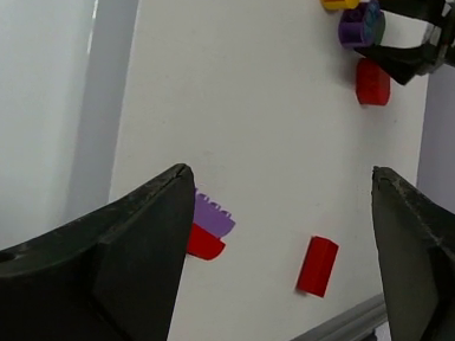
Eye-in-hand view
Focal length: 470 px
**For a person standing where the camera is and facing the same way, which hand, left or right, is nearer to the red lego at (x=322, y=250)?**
right

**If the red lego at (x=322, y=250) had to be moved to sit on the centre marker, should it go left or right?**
left

